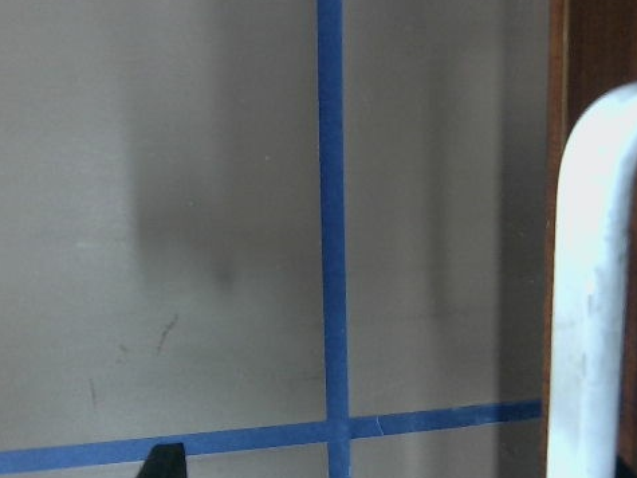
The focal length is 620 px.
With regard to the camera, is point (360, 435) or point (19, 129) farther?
point (360, 435)

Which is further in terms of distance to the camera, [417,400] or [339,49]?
[417,400]

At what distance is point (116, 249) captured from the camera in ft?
0.798

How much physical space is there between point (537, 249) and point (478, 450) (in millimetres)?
97

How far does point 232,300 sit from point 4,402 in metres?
0.097

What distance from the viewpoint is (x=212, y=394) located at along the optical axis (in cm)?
26.1

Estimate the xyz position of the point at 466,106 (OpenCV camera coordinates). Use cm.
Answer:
(6.1, -5.5, 25.7)

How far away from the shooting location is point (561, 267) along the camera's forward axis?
13.2 centimetres

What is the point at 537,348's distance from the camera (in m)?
0.284

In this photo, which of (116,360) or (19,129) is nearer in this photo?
(19,129)

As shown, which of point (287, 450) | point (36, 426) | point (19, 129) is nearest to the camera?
point (19, 129)

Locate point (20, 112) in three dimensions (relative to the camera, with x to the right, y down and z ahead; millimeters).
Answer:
(-109, -47, 228)

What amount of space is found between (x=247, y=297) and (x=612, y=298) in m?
0.159

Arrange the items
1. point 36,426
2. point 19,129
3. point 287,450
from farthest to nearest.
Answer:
point 287,450
point 36,426
point 19,129

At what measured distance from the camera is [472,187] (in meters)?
0.264

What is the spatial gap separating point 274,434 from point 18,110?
16.5 cm

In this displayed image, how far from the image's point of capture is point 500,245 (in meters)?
0.271

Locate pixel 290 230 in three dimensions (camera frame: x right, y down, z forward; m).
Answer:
(-0.011, -0.004, 0.254)

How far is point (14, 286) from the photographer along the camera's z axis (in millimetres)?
239

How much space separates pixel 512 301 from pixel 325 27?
14.4 centimetres

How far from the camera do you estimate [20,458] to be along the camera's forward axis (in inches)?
9.91

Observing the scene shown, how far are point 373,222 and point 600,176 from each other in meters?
0.138

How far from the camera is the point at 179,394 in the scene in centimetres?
25.9
